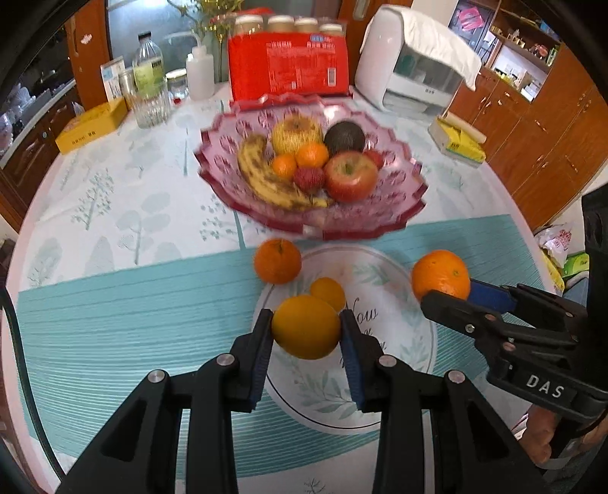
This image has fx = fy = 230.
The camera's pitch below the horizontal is 58 deg.
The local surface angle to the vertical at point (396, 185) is 44 deg.
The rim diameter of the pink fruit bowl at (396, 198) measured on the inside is 10.2 inches.
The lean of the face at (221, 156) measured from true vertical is 43 deg.
